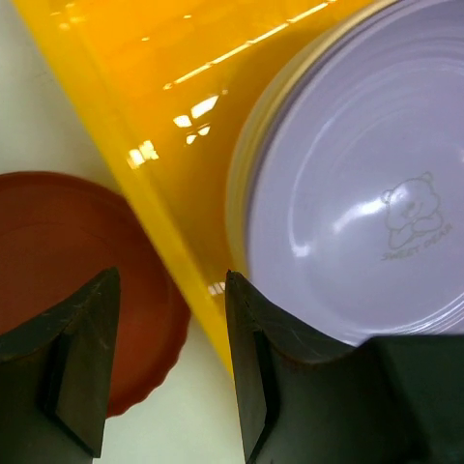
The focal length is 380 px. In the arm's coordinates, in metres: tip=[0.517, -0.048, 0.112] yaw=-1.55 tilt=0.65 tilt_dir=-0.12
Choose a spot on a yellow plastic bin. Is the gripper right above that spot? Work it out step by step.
Yellow plastic bin: at (163, 79)
Where the gripper would land: (169, 254)
Offset right in the picture ≈ 0.001 m
Offset up in the picture ≈ 0.088 m
Picture right, in the arm's axes = (cos(yaw), sin(yaw)) = (cos(-1.55), sin(-1.55)) = (0.021, -1.000)
Picture up, in the arm's axes = (-sin(yaw), cos(yaw)) = (1.000, 0.021)
Move = offset right × picture right + offset up × picture up = 0.001 × (0.021, -1.000) + 0.088 × (1.000, 0.021) = (0.088, 0.001) m
New position = tip + move = (0.517, -0.048) + (0.088, 0.001) = (0.605, -0.047) m
Length of the move = √(0.088² + 0.001²) = 0.088 m
Lined up (within 0.02 m)? 0.088 ≥ 0.02, so no
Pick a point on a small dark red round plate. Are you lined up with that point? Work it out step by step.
Small dark red round plate: at (15, 241)
Where the gripper would land: (169, 254)
Offset right in the picture ≈ -0.090 m
Offset up in the picture ≈ -0.003 m
Picture right, in the arm's axes = (cos(yaw), sin(yaw)) = (cos(-1.55), sin(-1.55)) = (0.021, -1.000)
Picture up, in the arm's axes = (-sin(yaw), cos(yaw)) = (1.000, 0.021)
Move = offset right × picture right + offset up × picture up = -0.090 × (0.021, -1.000) + (-0.003) × (1.000, 0.021) = (-0.005, 0.090) m
New position = tip + move = (0.517, -0.048) + (-0.005, 0.090) = (0.512, 0.042) m
Length of the move = √((-0.005)² + 0.090²) = 0.090 m
Lined up (within 0.02 m)? 0.090 ≥ 0.02, so no
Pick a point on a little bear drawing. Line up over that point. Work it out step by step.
Little bear drawing: at (413, 203)
Where the gripper would land: (169, 254)
Offset right in the picture ≈ 0.124 m
Offset up in the picture ≈ 0.022 m
Picture right, in the arm's axes = (cos(yaw), sin(yaw)) = (cos(-1.55), sin(-1.55)) = (0.021, -1.000)
Picture up, in the arm's axes = (-sin(yaw), cos(yaw)) = (1.000, 0.021)
Move = offset right × picture right + offset up × picture up = 0.124 × (0.021, -1.000) + 0.022 × (1.000, 0.021) = (0.025, -0.124) m
New position = tip + move = (0.517, -0.048) + (0.025, -0.124) = (0.542, -0.172) m
Length of the move = √(0.025² + (-0.124)²) = 0.126 m
Lined up before moving (within 0.02 m)? 0.126 ≥ 0.02, so no
